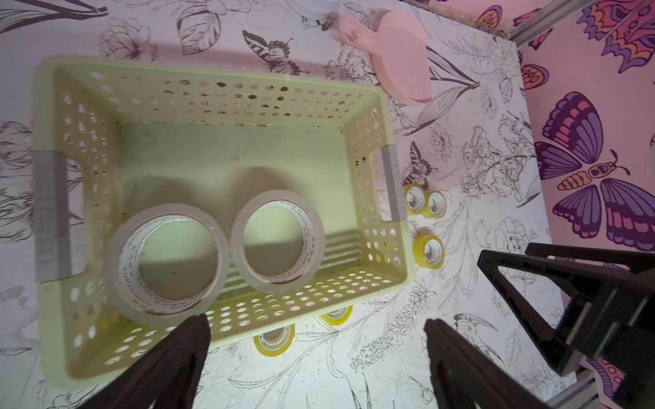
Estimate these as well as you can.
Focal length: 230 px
Along the viewing direction, how far away is the pink scoop located at (x=394, y=46)?
A) 38.5 cm
B) 65.6 cm
A
vertical distance from gripper axis to the pale yellow-green storage box located at (x=219, y=134) (tool frame)?
A) 3.1 cm up
B) 3.1 cm down
A
Could you work out how far sideways the hand has to go to line up with the small yellow roll located at (x=415, y=193)?
A) 15.7 cm to the left
B) 15.7 cm to the right
B
what depth is the small yellow roll located at (x=415, y=193) at
A) 158.3 cm
B) 36.9 cm
C) 76.4 cm
B
how much sideways and how much vertical for the gripper to target the pink scoop located at (x=394, y=46)
A) 13.0 cm to the right; 13.1 cm up
B) 13.0 cm to the left; 13.1 cm up
C) 13.0 cm to the right; 13.1 cm down
D) 13.0 cm to the left; 13.1 cm down
A
The pale yellow-green storage box located at (x=219, y=134), left of the hand or right of it?
A) left
B) right
A
How far forward of the tool tip is the pale yellow-green storage box located at (x=219, y=134), along the tool axis?
A) 21.3 cm
B) 2.4 cm
C) 10.2 cm
D) 4.9 cm
A
